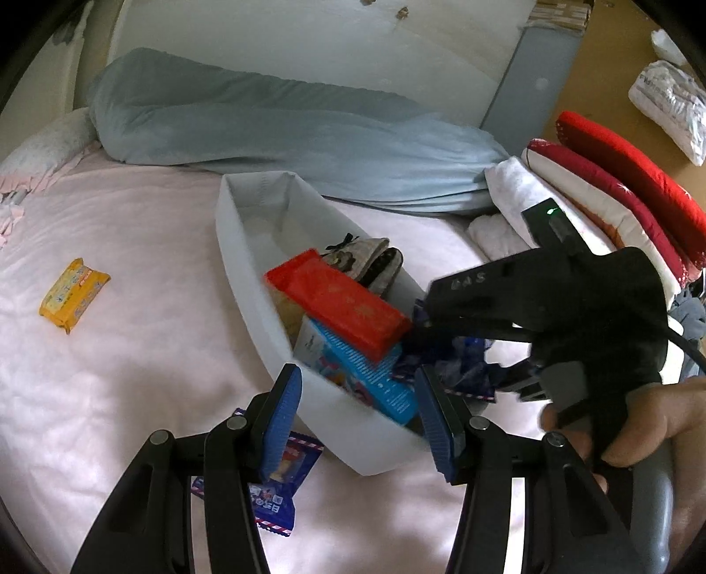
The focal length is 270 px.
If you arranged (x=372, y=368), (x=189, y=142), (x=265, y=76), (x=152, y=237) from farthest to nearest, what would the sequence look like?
1. (x=265, y=76)
2. (x=189, y=142)
3. (x=152, y=237)
4. (x=372, y=368)

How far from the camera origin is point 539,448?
2.47 inches

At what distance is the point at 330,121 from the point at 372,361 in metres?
0.486

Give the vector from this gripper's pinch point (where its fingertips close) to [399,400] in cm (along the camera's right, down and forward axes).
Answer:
(2.8, 3.2, 4.6)

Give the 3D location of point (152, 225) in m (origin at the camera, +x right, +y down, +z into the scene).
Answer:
(-0.318, -0.119, 0.324)

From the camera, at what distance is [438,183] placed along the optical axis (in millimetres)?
554

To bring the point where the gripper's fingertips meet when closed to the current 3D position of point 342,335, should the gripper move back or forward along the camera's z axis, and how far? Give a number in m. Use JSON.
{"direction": "forward", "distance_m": 0.061}

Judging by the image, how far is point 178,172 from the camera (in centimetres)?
45.0

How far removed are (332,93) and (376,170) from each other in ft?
0.973

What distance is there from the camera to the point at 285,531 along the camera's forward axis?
0.145m

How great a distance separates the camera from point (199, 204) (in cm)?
39.5

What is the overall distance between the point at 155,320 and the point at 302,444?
0.652 ft

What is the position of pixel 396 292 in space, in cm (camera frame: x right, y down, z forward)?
(3.7, -0.9, 25.5)

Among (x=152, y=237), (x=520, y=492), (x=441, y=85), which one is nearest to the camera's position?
(x=520, y=492)

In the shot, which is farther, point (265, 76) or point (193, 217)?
point (265, 76)

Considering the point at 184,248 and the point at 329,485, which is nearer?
the point at 329,485

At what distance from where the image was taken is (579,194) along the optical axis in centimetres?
37.6

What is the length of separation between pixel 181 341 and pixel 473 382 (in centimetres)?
26.6

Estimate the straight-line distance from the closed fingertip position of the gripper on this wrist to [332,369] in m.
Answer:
0.069

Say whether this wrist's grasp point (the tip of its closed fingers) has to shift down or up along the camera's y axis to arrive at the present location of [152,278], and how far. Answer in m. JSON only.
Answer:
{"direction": "up", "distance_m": 0.064}

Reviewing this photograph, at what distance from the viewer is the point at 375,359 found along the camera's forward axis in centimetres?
18.6

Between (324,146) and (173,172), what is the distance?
337 mm

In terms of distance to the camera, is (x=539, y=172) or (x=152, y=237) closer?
(x=152, y=237)

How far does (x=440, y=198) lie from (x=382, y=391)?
0.536m

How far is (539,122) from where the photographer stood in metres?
0.827

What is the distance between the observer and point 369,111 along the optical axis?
0.501m

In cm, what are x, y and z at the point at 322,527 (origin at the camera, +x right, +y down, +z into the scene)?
(-2.8, 17.9, 16.1)
